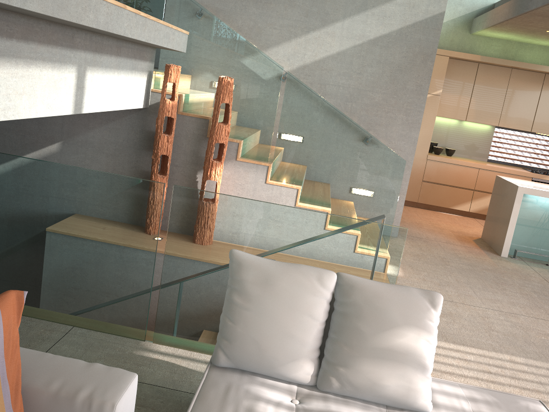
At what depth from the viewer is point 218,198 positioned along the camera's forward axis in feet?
9.19

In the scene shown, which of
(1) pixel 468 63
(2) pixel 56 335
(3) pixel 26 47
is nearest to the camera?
(3) pixel 26 47

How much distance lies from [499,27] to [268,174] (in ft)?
15.2

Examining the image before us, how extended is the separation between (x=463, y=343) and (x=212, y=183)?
262 cm

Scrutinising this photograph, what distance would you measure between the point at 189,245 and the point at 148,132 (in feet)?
7.57

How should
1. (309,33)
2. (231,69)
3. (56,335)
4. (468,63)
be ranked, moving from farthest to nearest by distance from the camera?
(468,63), (309,33), (231,69), (56,335)

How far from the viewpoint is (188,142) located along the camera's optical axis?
15.8 feet

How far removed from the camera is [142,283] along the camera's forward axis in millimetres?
2968

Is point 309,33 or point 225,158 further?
point 309,33

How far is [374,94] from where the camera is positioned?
19.3 ft

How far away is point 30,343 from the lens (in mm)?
2841

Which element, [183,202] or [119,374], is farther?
[183,202]

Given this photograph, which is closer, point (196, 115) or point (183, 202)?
point (183, 202)

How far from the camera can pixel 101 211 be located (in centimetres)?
289

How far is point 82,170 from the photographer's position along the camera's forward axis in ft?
9.34

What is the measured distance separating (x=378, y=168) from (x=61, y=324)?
305cm

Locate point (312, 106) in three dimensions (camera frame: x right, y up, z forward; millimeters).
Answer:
(367, 951, 4707)

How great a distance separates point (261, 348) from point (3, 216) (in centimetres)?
184

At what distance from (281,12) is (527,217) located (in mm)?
3959

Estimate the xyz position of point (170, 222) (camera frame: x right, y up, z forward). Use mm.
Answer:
(-596, -94, 2863)

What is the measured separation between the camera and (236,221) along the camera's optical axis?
2.82 metres

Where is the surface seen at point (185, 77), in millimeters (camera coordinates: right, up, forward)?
(-867, 1257, 4769)

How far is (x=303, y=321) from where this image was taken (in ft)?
7.04
